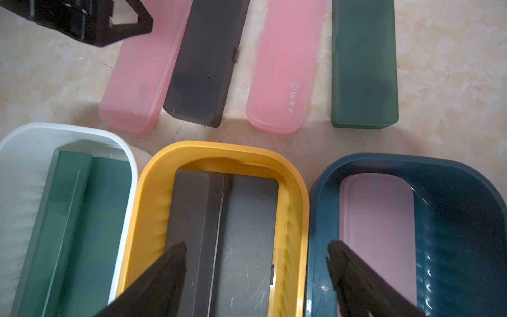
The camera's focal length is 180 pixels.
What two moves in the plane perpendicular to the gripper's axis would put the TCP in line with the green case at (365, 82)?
131 millimetres to the right / 66 millimetres up
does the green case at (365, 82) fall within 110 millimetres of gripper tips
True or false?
False
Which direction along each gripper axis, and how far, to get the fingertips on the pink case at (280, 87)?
28 millimetres to the right / 59 millimetres up / 185 millimetres forward
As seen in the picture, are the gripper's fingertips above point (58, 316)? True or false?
True
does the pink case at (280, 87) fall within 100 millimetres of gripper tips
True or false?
False
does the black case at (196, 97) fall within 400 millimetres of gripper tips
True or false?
True
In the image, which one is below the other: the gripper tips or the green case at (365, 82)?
The gripper tips
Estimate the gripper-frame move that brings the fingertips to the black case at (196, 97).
81 millimetres to the left / 50 millimetres up / 173 millimetres forward
